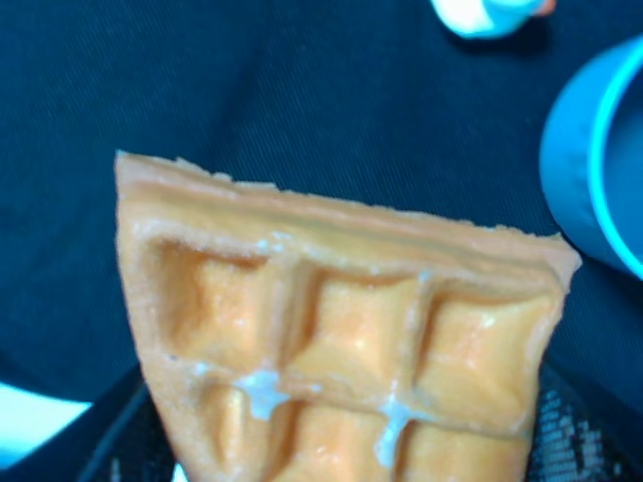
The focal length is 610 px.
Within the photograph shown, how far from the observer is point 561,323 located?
0.930 ft

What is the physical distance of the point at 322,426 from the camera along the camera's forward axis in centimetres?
9.7

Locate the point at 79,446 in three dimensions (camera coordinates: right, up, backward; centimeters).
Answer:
(-3.6, -3.1, -9.2)

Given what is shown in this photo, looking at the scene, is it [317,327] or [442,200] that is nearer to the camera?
[317,327]

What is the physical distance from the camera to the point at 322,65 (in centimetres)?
26.5

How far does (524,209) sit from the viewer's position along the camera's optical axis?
10.87 inches

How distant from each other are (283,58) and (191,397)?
198mm

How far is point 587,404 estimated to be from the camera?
0.099 m

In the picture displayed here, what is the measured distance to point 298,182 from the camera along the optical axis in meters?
0.272

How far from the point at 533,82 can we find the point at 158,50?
0.162m

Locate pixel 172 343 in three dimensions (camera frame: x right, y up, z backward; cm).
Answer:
(-2.3, -1.6, -9.4)

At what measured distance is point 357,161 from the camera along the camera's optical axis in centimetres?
27.1

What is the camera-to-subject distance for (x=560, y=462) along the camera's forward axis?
10.8 centimetres

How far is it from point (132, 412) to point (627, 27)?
261mm

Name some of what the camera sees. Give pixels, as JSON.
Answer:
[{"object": "teal cup", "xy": [603, 162]}]

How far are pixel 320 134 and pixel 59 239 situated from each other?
0.125 metres

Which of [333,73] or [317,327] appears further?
[333,73]
